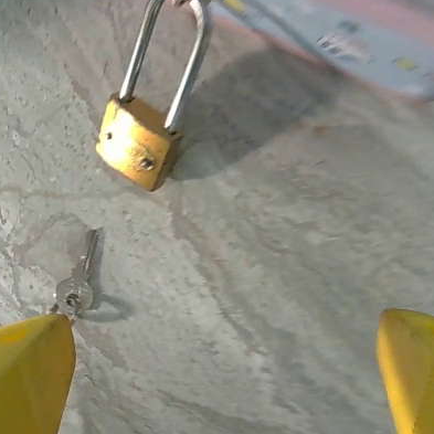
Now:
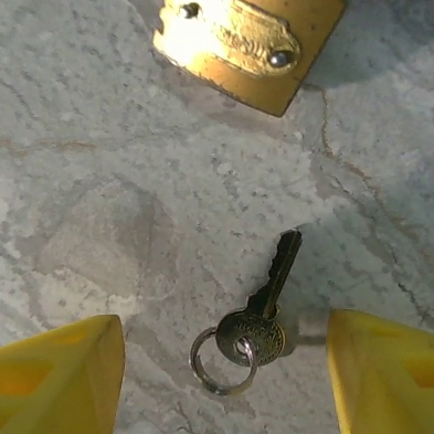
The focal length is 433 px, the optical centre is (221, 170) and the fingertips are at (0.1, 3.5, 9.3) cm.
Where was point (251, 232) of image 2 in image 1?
[138, 254]
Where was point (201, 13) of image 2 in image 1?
[113, 138]
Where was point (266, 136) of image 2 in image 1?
[151, 201]
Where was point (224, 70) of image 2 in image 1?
[123, 165]
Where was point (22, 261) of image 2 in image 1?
[14, 258]
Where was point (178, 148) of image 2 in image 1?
[106, 203]
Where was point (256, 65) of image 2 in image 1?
[136, 165]
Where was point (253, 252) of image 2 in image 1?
[138, 266]
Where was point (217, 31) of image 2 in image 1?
[121, 147]
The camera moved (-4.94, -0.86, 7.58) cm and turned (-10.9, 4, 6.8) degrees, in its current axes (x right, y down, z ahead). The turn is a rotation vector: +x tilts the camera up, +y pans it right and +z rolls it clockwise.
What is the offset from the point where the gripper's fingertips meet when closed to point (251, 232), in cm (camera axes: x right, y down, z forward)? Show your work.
Same point in image 1: (138, 254)
Lens distortion: small
Corrected for the turn = (138, 254) rotated by (10.9, -4, -6.8) degrees = (114, 182)
Parallax in x = 114 − 251 = -137 px
Pixels from centre = 114 − 221 = -107 px
Depth = (focal length × move right − pixels from centre × move ahead) ÷ parallax = (433 × (-4.94) − (-107) × 7.58) ÷ (-137) = (-2139.02 − (-811.06)) ÷ (-137) = -1327.96 ÷ (-137) = 9.7 cm
Right of the camera = (x − centre x) × depth ÷ focal length = (251 − 221) × 9.7 ÷ 433 = 0.7 cm
Down from the camera = (y − centre y) × depth ÷ focal length = (232 − 170) × 9.7 ÷ 433 = 1.4 cm
From the fingertips = (right, down, depth) − fingertips = (0.7, 1.4, 9.7) − (0.1, 3.5, 9.3) = (0.6, -2.1, 0.4) cm
Between the fingers? maybe
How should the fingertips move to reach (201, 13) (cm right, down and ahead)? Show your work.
Same point in image 1: (113, 138)
Lens distortion: small
Corrected for the turn = (113, 138) rotated by (10.9, -4, -6.8) degrees = (68, 67)
Parallax in x = 68 − 201 = -133 px
Pixels from centre = 68 − 221 = -153 px
Depth = (focal length × move right − pixels from centre × move ahead) ÷ parallax = (433 × (-4.94) − (-153) × 7.58) ÷ (-133) = (-2139.02 − (-1159.74)) ÷ (-133) = -979.28 ÷ (-133) = 7.4 cm
Right of the camera = (x − centre x) × depth ÷ focal length = (201 − 221) × 7.4 ÷ 433 = -0.3 cm
Down from the camera = (y − centre y) × depth ÷ focal length = (13 − 170) × 7.4 ÷ 433 = -2.7 cm
From the fingertips = (right, down, depth) − fingertips = (-0.3, -2.7, 7.4) − (0.1, 3.5, 9.3) = (-0.4, -6.2, -1.9) cm
Between the fingers? no
